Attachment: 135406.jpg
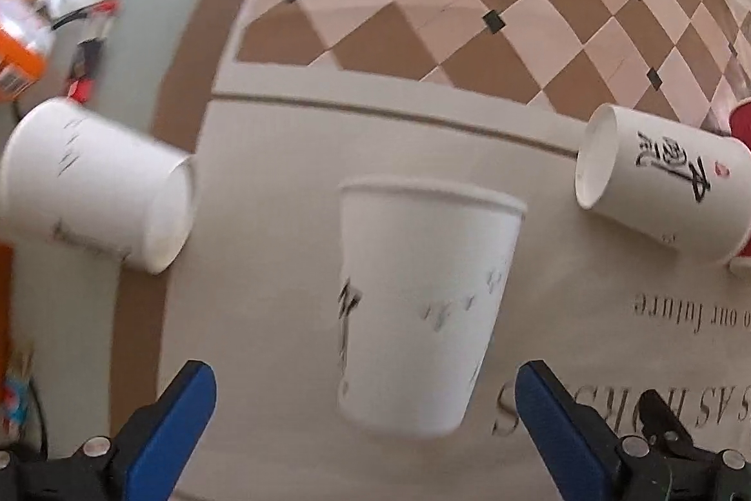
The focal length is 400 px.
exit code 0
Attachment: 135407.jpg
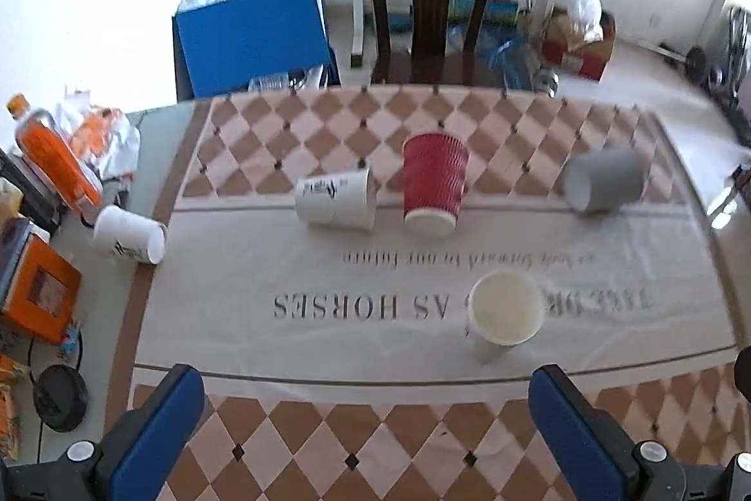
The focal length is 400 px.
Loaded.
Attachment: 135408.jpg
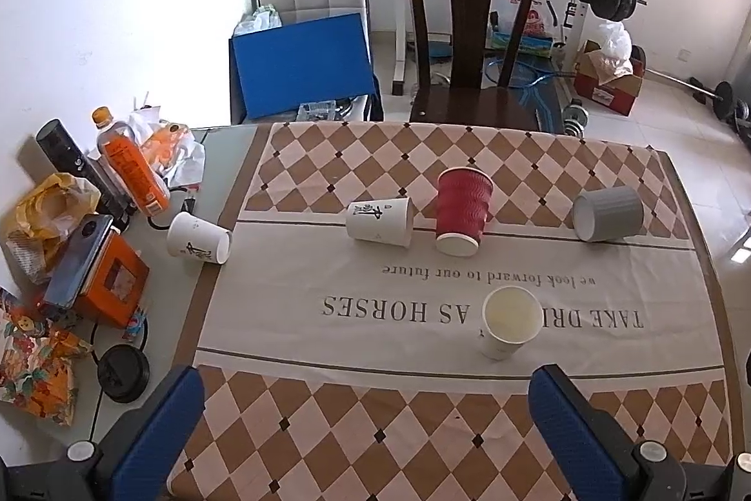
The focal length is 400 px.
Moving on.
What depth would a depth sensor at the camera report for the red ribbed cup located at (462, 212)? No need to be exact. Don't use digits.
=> fifty-four centimetres
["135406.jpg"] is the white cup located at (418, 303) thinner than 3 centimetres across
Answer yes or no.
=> no
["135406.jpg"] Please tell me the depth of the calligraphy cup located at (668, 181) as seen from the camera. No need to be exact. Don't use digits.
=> fourteen centimetres
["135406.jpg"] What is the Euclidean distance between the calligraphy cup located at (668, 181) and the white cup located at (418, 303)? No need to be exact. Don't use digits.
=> thirteen centimetres
